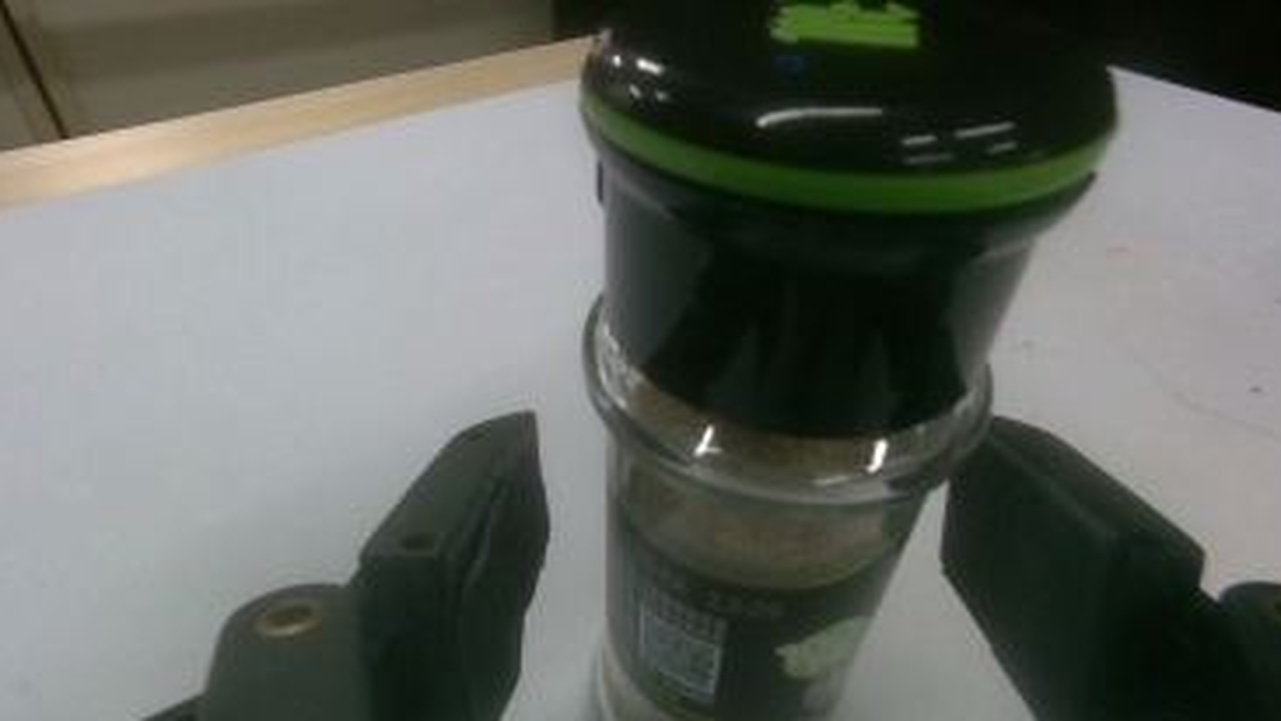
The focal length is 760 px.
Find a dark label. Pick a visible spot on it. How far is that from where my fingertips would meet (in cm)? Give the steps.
Where the fingertips would meet: pixel (737, 471), depth ≈ 11.4 cm
Dark label: pixel (736, 656), depth ≈ 8.8 cm
Ahead = object depth − fingertip depth = 8.8 − 11.4 = -2.6 cm
Right of the fingertips ≈ -0.2 cm
Down from the fingertips ≈ 2.0 cm
Distance = √(ahead² + right² + down²) = √((-2.6)² + (-0.2)² + 2.0²) = 3.3 cm
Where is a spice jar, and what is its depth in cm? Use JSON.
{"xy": [848, 148], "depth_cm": 4.1}
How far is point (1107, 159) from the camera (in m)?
0.335
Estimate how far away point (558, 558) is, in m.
0.154
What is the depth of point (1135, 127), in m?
0.369
